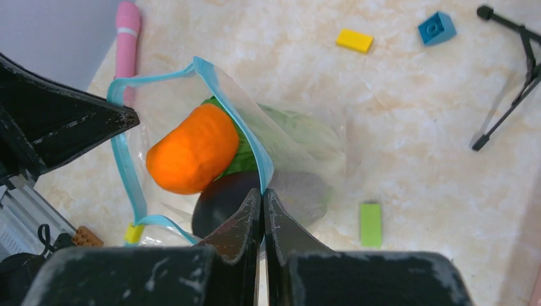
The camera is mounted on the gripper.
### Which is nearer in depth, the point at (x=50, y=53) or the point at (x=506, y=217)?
the point at (x=506, y=217)

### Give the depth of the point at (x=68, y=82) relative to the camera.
60.7 centimetres

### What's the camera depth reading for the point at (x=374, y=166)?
38.5 centimetres

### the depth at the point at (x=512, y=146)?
33.9 centimetres

